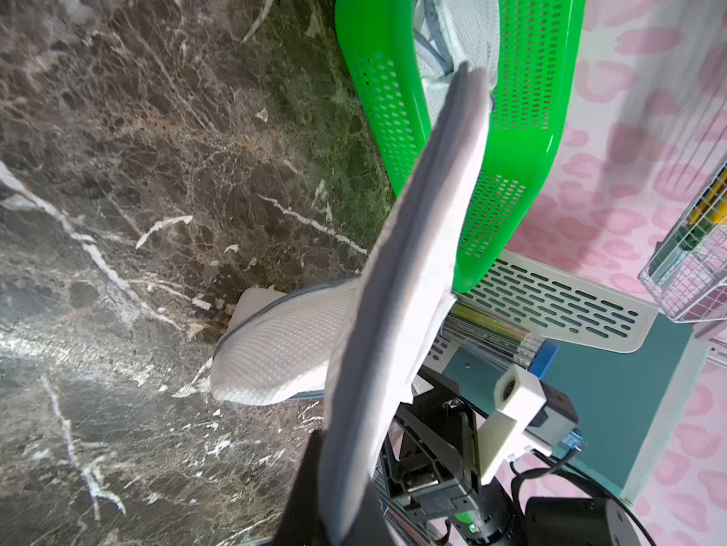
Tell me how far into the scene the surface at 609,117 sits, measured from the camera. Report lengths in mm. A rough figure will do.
about 430 millimeters
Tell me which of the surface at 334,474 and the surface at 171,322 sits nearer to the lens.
the surface at 334,474
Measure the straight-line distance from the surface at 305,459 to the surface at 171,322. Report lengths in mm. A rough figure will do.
about 209 millimeters
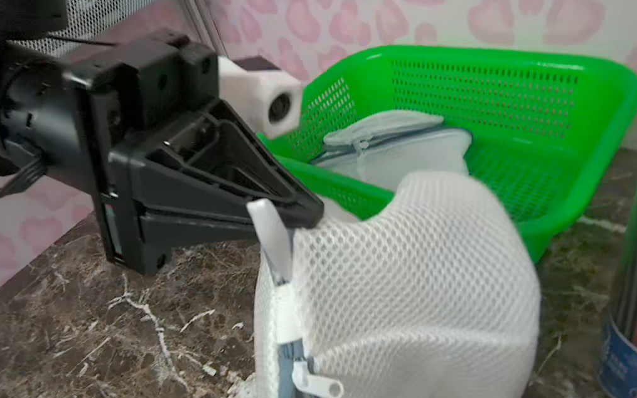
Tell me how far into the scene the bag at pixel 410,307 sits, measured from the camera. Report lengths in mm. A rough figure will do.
about 183 millimeters
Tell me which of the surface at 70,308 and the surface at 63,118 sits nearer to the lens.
the surface at 63,118
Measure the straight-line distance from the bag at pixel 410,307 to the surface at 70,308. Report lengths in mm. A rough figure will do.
about 527 millimeters
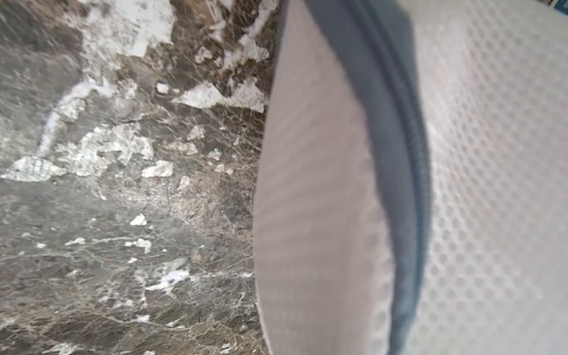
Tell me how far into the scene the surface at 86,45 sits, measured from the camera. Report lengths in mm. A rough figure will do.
about 160 millimeters
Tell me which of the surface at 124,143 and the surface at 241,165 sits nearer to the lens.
the surface at 124,143
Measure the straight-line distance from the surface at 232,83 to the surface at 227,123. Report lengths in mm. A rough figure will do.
about 20 millimeters
